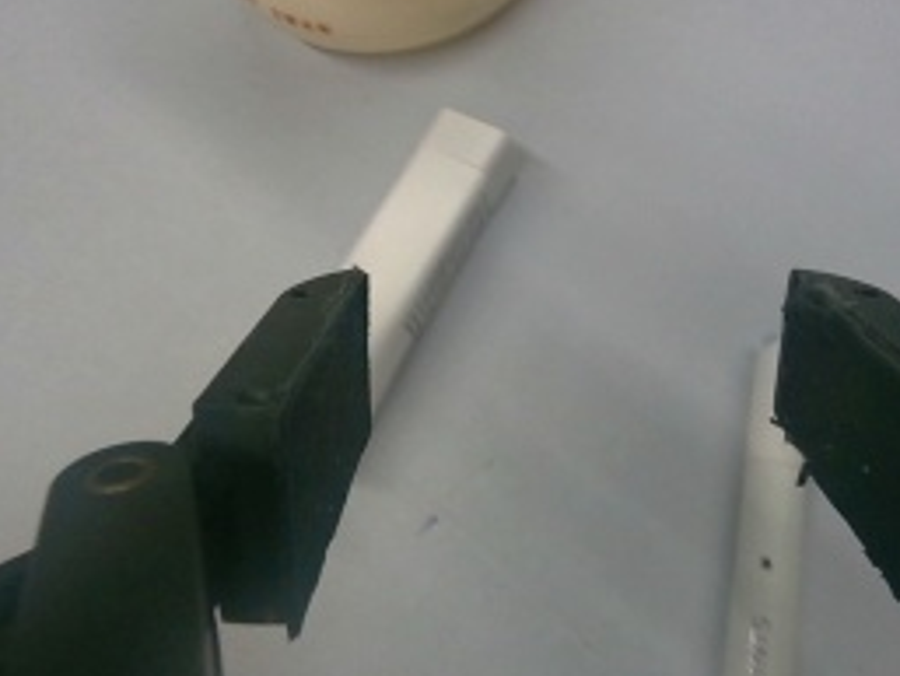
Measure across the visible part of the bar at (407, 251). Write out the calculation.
Actual size ≈ 2.2 cm
Edge pixels: (365, 226), (449, 276)
Apparent size = √((449 − 365)² + (276 − 226)²) = 98 px
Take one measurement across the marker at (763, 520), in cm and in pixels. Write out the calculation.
Actual size ≈ 1.3 cm
Edge pixels: (736, 519), (802, 523)
Apparent size = √((802 − 736)² + (523 − 519)²) = 66 px
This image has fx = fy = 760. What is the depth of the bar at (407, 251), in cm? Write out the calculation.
Distance = focal length × actual size / apparent size = 760 × 2.2 / 98 = 17.1 cm
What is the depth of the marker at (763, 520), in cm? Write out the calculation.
Distance = focal length × actual size / apparent size = 760 × 1.3 / 66 = 15.0 cm
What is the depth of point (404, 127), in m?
0.206
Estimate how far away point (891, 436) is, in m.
0.077
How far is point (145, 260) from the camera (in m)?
0.203
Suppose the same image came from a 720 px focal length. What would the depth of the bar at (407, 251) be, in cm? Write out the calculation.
Distance = focal length × actual size / apparent size = 720 × 2.2 / 98 = 16.2 cm
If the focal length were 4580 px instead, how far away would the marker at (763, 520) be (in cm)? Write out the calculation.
Distance = focal length × actual size / apparent size = 4580 × 1.3 / 66 = 90.2 cm
